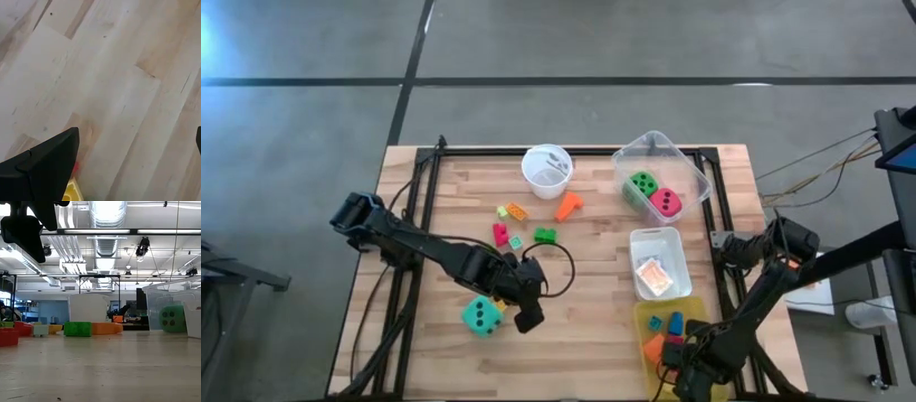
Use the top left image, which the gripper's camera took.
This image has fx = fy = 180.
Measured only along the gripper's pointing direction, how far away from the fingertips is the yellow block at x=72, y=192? 0.059 m
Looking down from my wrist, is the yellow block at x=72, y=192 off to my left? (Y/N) Y
